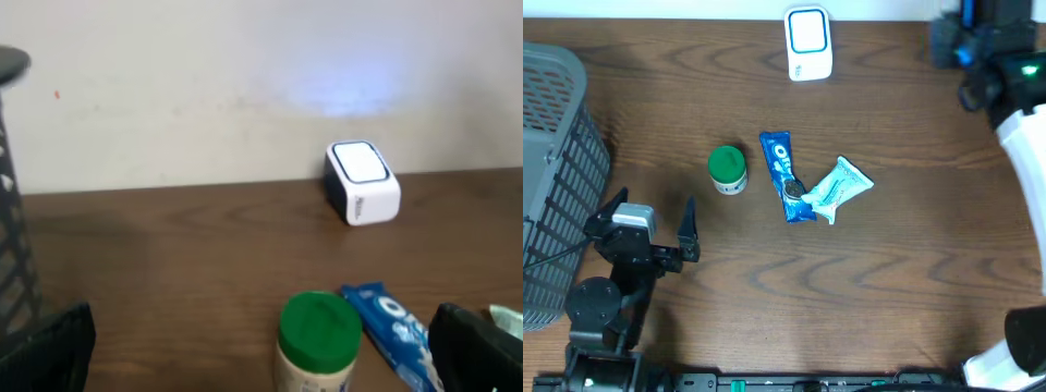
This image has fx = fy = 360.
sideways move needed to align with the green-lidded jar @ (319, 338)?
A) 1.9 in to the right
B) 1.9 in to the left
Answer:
A) 1.9 in to the right
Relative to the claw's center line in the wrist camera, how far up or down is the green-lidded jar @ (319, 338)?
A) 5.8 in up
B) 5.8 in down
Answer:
B) 5.8 in down
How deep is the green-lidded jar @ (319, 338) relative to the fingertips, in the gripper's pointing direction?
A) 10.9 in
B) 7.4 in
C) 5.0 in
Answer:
C) 5.0 in
